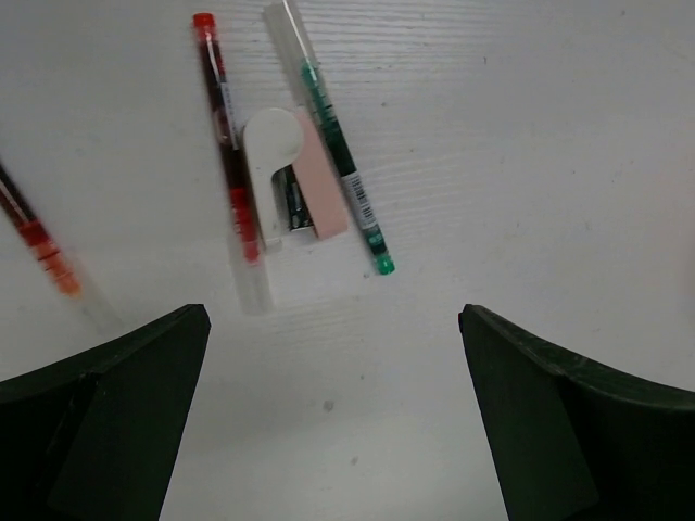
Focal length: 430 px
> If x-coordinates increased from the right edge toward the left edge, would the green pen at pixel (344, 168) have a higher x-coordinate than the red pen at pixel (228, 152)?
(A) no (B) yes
A
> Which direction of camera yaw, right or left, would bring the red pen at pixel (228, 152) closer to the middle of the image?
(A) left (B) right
A
